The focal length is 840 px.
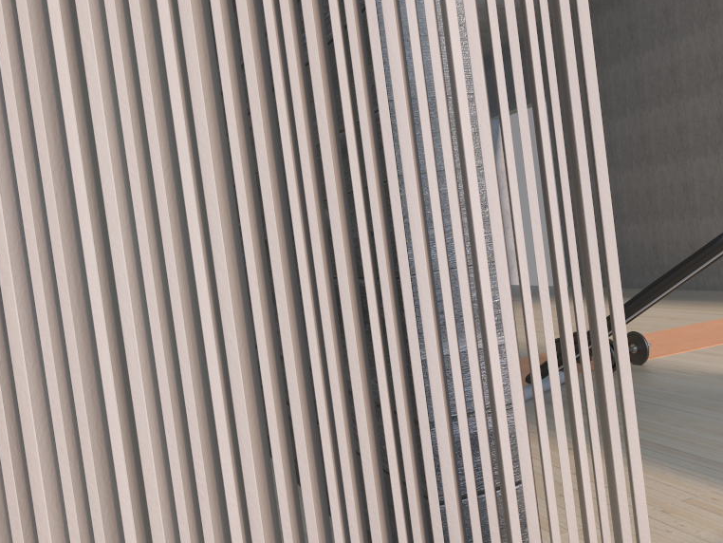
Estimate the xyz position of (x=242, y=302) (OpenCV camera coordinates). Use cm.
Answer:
(-15, 4, 105)

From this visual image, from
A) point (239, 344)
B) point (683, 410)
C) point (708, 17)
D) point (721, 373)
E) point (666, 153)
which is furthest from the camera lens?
point (666, 153)

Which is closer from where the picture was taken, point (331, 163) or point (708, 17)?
point (331, 163)

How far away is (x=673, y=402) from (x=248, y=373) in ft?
8.94

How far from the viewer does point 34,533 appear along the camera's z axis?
98 cm

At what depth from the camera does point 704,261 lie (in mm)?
3190

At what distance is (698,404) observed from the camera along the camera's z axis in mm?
3263

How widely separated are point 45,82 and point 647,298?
9.07ft

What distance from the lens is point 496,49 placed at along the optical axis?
3.72 ft

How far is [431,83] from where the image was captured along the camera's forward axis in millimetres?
1655

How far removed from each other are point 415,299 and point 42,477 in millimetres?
846

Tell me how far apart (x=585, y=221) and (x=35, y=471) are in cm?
77

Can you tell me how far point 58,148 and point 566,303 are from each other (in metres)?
0.69

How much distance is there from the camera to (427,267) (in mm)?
1104

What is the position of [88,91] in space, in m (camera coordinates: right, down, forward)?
(-0.31, -0.21, 0.98)

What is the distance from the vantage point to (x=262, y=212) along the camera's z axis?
2883 mm

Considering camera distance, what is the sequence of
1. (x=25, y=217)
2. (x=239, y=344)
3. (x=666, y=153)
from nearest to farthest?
(x=25, y=217)
(x=239, y=344)
(x=666, y=153)

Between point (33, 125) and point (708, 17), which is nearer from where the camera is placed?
point (33, 125)

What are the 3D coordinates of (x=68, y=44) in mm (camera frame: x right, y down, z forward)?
(-333, -259, 974)

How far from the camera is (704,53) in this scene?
6.65 m

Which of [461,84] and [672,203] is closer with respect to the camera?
[461,84]

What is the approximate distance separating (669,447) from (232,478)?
6.98ft

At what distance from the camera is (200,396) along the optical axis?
1.03 metres
